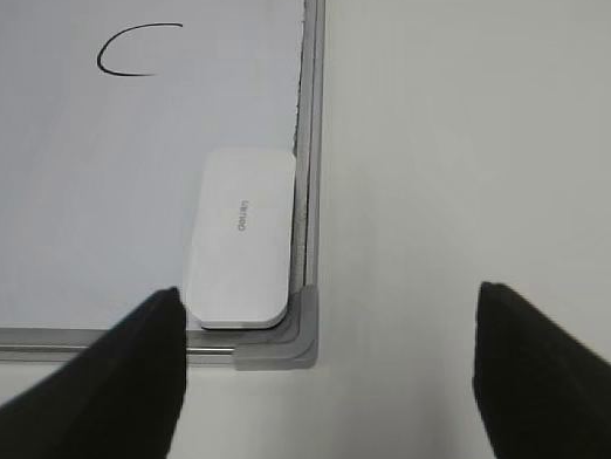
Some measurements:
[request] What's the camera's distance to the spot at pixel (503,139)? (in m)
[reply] 0.432m
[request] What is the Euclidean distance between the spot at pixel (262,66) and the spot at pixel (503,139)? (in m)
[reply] 0.205m
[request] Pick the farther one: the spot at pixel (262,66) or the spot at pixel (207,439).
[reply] The spot at pixel (262,66)
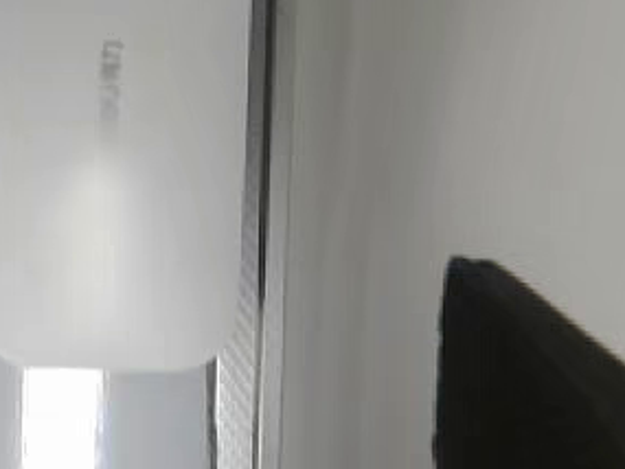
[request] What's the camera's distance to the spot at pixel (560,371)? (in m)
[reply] 0.100m
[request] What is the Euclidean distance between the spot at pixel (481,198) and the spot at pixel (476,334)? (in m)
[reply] 0.176m
